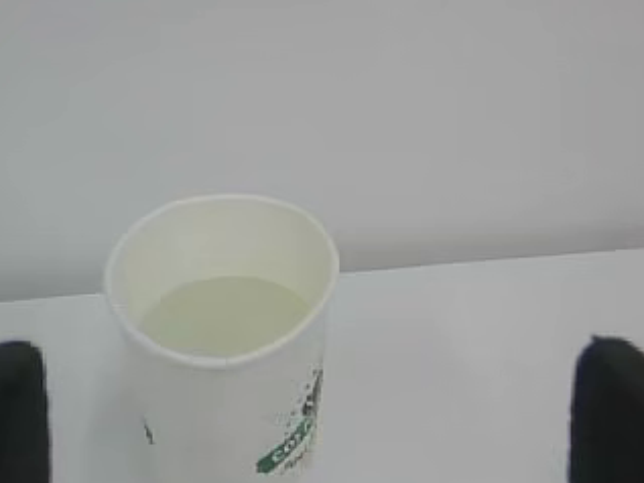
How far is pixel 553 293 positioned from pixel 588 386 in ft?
1.35

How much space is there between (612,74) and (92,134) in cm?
25.6

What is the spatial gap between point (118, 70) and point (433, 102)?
0.503ft

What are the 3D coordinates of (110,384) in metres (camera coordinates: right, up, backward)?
(-0.097, -0.065, -0.463)

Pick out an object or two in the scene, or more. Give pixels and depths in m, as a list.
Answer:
- paper cup [226,380]: 0.309 m

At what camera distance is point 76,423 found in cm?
44.4

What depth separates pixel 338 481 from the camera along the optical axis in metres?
0.42

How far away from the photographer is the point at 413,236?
54.5cm

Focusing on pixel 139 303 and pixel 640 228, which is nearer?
pixel 139 303

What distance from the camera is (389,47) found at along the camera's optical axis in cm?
46.4

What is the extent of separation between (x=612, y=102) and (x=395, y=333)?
0.521 feet

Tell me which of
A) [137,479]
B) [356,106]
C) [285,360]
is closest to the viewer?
[285,360]

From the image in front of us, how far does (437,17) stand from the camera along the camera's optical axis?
45.7 cm

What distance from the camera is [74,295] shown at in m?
0.54

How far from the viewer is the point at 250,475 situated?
13.81 inches

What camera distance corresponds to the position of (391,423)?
0.44 meters

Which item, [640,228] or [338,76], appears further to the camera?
[640,228]

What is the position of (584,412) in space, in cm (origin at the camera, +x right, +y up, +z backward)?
(2.9, -1.9, -11.6)
